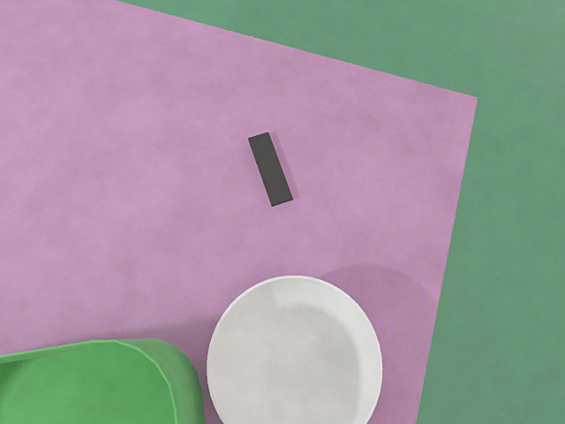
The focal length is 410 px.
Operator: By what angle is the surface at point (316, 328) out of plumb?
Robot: About 61°
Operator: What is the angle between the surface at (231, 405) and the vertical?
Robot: About 41°
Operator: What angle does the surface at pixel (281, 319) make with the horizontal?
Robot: About 29°
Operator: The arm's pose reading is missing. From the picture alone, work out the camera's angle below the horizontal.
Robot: About 73°
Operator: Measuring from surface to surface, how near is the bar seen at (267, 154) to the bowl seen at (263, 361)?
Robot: About 98 mm
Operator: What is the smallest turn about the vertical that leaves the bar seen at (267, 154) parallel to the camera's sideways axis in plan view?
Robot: About 71°
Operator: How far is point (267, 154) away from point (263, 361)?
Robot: About 239 mm
